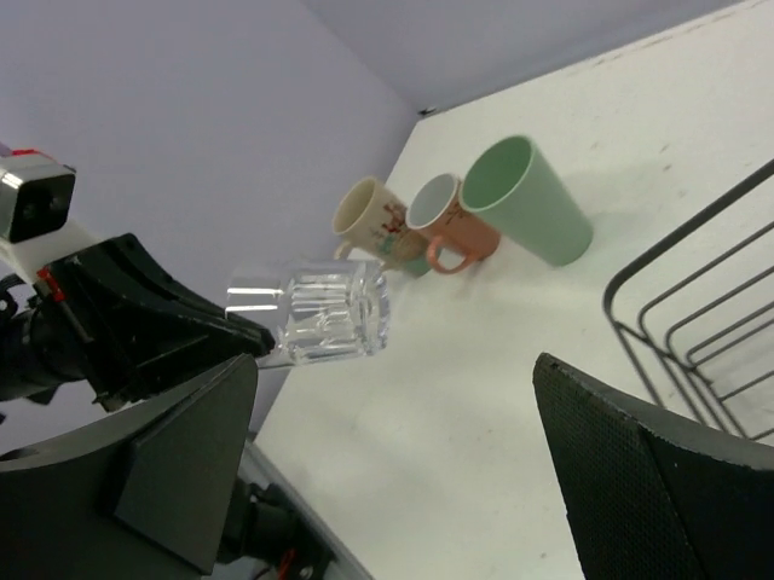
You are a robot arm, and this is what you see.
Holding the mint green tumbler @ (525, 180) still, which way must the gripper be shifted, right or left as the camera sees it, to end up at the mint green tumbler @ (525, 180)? right
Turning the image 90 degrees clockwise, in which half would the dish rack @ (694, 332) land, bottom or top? bottom
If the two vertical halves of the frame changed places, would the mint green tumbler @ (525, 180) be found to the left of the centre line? yes
